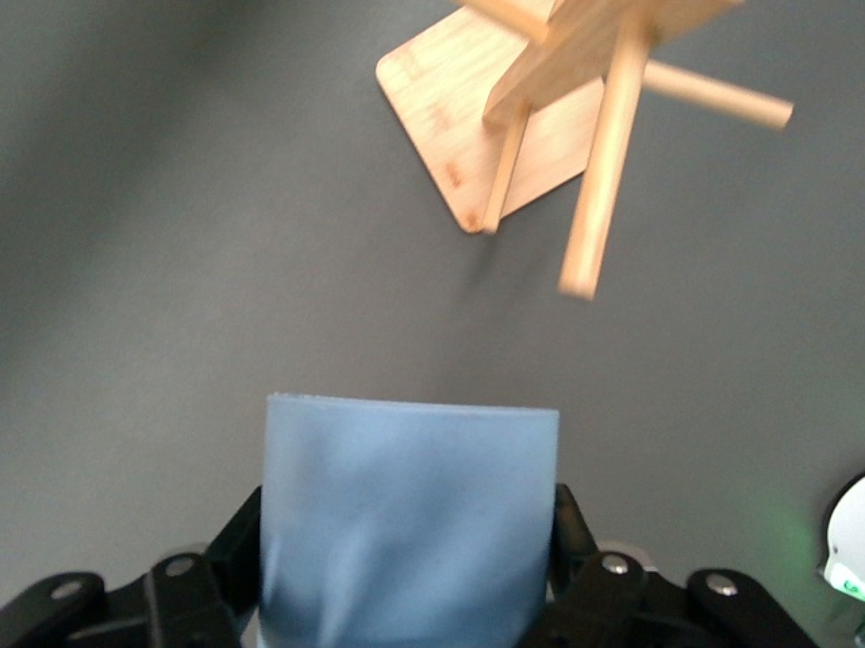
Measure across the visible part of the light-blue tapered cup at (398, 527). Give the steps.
Physical size: about 7.4 cm
Edges: (262, 520), (549, 536)
Apparent size = sqrt((549 - 262)^2 + (536 - 520)^2) = 287 px
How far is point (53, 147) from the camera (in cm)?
44.3
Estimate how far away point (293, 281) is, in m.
0.480
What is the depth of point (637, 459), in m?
0.540
